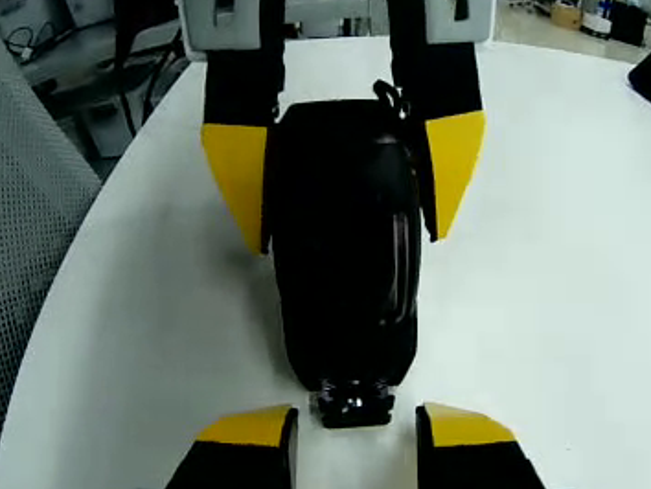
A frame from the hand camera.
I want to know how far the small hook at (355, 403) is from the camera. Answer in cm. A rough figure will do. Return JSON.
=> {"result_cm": 12}
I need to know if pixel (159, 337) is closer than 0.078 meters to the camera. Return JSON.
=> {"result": false}
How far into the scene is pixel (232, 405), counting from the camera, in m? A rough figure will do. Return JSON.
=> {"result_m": 0.14}
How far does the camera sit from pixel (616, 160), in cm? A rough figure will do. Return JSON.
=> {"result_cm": 24}
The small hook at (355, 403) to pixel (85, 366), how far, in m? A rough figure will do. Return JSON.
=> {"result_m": 0.12}
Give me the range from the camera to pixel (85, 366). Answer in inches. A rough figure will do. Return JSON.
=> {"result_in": 6}
